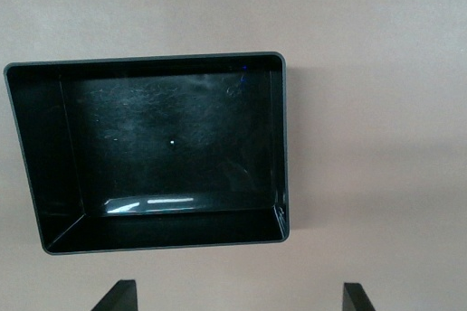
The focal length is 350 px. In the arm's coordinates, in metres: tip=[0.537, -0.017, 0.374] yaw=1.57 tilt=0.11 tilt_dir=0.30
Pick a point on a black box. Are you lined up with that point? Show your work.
Black box: at (155, 154)
Spot straight below the gripper: (248, 149)
Error right in the picture ≈ -0.141 m
Error up in the picture ≈ -0.005 m
Picture right, in the arm's axes = (cos(yaw), sin(yaw)) = (cos(1.57), sin(1.57)) = (0.001, 1.000)
Picture up, in the arm's axes = (-sin(yaw), cos(yaw)) = (-1.000, 0.001)
Move = error right × picture right + error up × picture up = -0.141 × (0.001, 1.000) + (-0.005) × (-1.000, 0.001) = (0.005, -0.141) m
Target = tip + move = (0.537, -0.017) + (0.005, -0.141) = (0.542, -0.158) m
Length of the move = √(0.005² + (-0.141)²) = 0.141 m
Lined up (within 0.02 m)? 0.141 ≥ 0.02, so no
